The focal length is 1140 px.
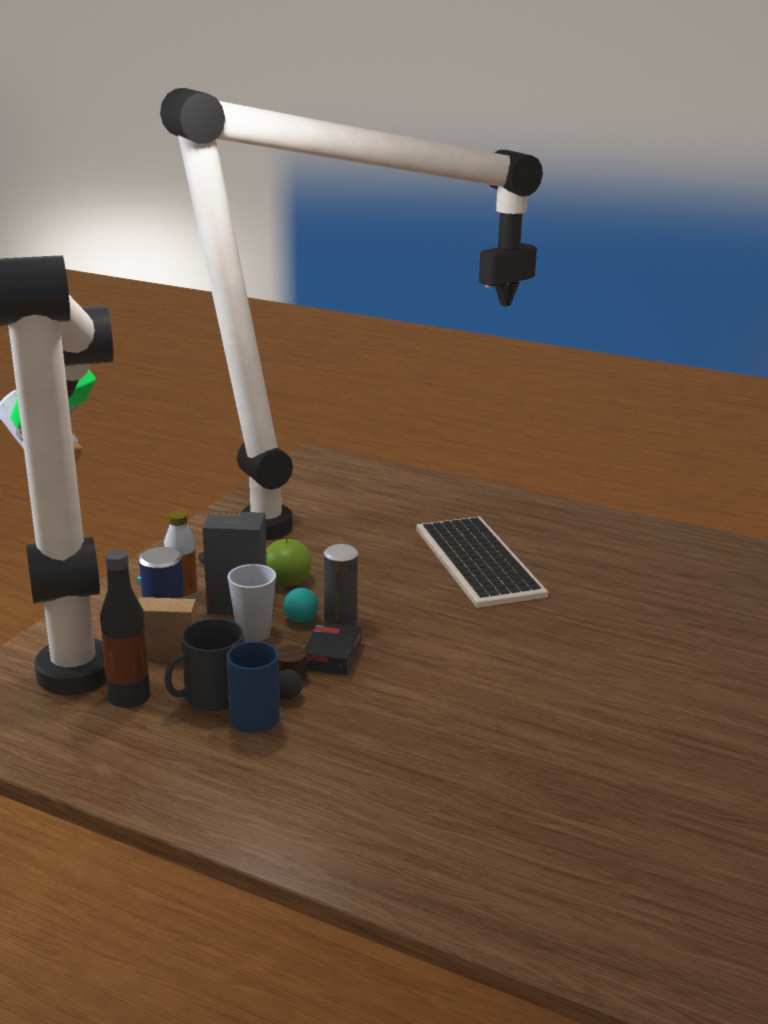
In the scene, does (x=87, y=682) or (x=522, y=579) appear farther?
(x=522, y=579)

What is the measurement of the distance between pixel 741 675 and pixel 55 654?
1.02m

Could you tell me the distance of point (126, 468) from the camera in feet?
14.95

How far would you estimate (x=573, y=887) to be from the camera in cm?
132.0

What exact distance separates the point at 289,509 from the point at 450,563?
1.109 ft

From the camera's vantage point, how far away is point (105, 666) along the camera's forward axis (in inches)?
63.22

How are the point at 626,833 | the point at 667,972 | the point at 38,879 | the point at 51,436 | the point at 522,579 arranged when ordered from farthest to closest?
the point at 38,879 → the point at 522,579 → the point at 51,436 → the point at 626,833 → the point at 667,972

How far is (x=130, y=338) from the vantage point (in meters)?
6.12

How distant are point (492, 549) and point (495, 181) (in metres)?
0.68

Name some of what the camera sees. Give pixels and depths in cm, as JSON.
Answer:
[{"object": "cup", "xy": [253, 599], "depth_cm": 174.0}]

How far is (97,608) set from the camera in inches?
73.41

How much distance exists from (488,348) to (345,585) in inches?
175.90

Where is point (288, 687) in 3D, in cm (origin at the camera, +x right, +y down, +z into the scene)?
(-13.6, 25.0, 162.1)

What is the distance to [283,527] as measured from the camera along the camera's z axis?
2.10 metres

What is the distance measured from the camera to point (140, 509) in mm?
4219

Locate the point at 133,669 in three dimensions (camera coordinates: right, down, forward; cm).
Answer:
(-35.1, 22.1, 159.5)

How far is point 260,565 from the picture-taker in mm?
1791

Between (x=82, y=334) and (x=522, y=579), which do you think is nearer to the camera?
(x=82, y=334)
